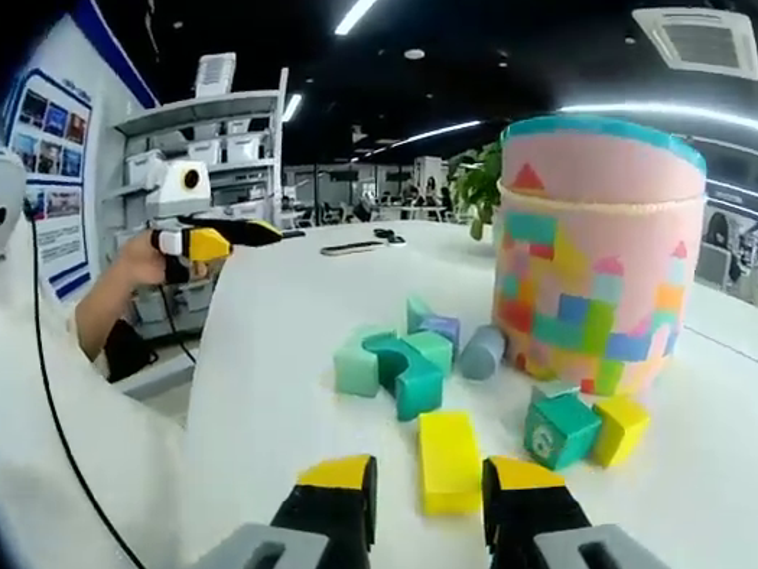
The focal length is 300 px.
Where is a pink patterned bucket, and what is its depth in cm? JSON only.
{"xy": [598, 259], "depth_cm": 17.0}
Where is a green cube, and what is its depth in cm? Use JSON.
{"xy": [559, 426], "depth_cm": 13.6}
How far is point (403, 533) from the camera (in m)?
0.11
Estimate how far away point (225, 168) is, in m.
1.59
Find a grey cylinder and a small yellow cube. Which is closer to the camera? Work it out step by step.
Grey cylinder: at (481, 353), depth ≈ 22.1 cm
Small yellow cube: at (621, 429), depth ≈ 12.8 cm
Depths: 12.8 < 22.1
Answer: small yellow cube
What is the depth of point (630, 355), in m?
0.18
